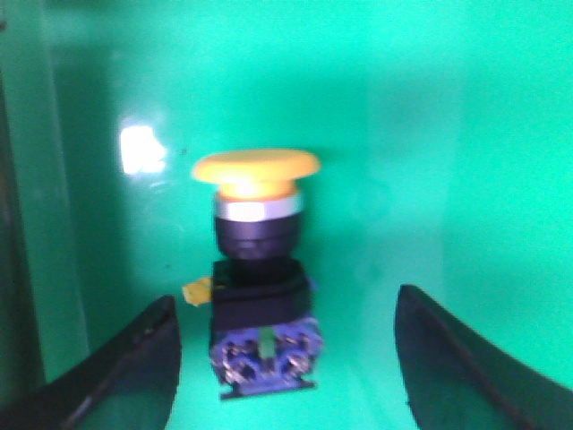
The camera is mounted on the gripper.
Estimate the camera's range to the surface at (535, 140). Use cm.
17.5 centimetres.
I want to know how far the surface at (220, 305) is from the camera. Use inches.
5.2 inches.
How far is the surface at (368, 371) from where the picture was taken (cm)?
18.0 centimetres.
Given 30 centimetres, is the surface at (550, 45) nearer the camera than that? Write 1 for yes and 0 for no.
1
